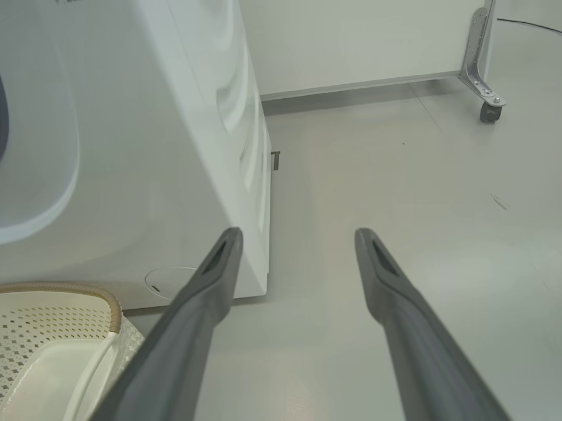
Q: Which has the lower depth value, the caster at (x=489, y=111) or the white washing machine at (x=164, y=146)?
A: The white washing machine is closer.
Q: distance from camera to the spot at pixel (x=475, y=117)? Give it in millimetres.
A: It's roughly 714 mm from the lens.
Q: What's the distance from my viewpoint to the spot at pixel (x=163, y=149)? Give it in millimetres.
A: 235 mm.
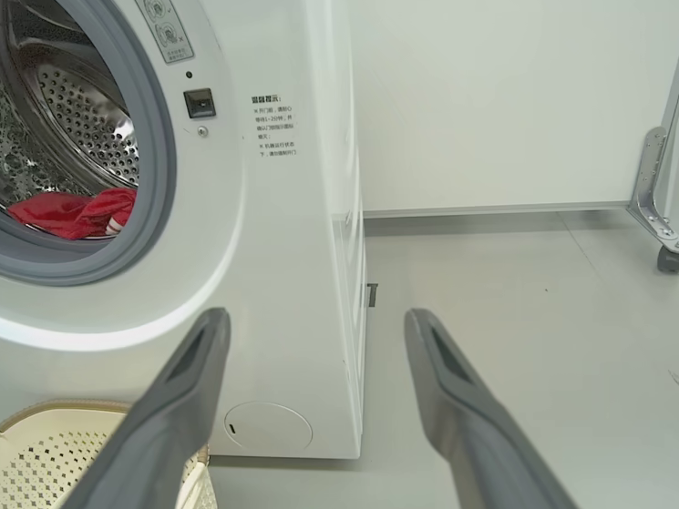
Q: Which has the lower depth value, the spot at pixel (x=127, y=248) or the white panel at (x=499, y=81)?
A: The spot at pixel (x=127, y=248) is closer.
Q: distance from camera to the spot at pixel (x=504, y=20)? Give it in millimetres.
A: It's roughly 770 mm from the lens.
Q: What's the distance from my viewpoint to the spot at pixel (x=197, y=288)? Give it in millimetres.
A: 414 mm.
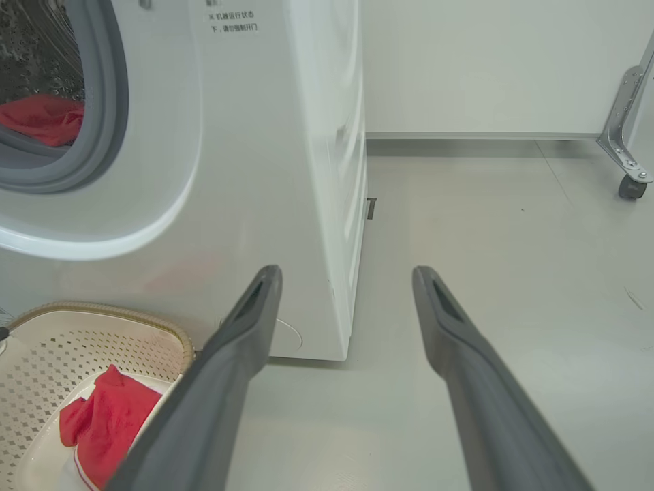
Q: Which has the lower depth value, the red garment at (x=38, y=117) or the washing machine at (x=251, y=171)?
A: The washing machine is closer.
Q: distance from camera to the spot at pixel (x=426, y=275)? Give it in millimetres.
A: It's roughly 96 mm from the lens.
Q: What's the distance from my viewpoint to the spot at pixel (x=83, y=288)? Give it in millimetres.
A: 391 mm.
